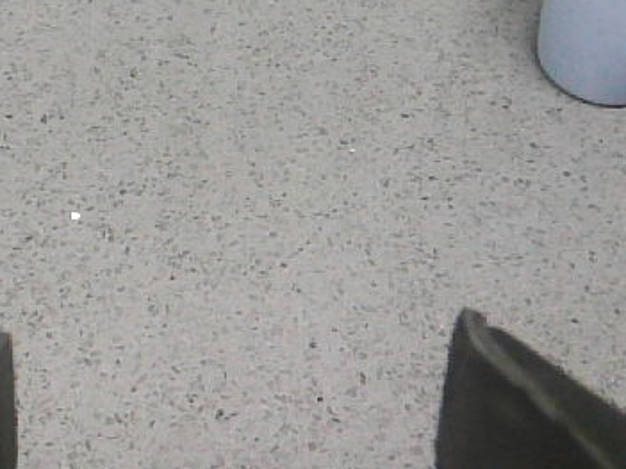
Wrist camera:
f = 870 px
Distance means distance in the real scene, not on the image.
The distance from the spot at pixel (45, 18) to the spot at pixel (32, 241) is 12.1 cm.
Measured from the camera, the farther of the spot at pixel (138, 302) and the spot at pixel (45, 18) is the spot at pixel (45, 18).
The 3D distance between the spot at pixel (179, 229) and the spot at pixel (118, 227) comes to 2.3 cm.
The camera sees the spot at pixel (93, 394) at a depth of 28.3 cm.
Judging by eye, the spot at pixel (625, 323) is 32.9 cm from the camera.
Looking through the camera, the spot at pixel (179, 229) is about 32.5 cm away.
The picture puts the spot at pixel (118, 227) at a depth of 32.1 cm.
